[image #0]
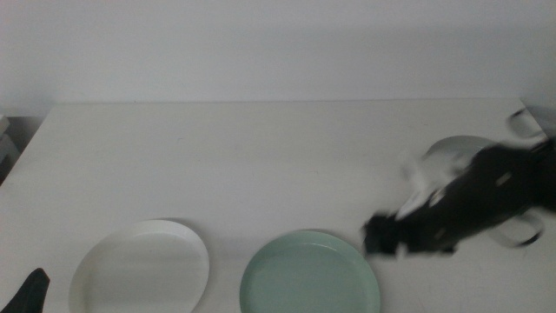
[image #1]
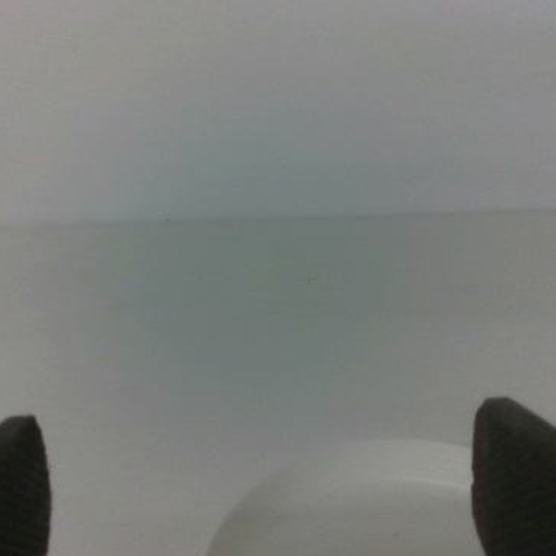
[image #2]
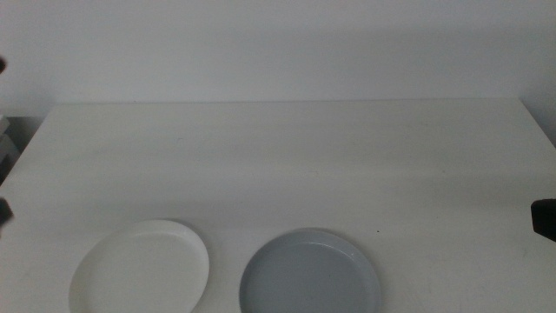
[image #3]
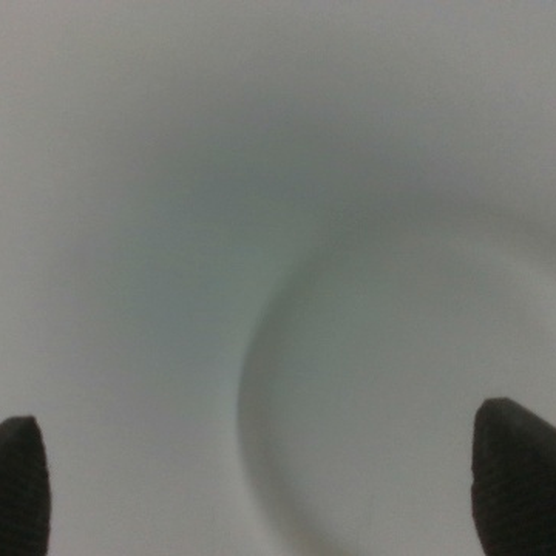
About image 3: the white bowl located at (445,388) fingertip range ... 0.228 m
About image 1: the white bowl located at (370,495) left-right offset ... right by 0.060 m
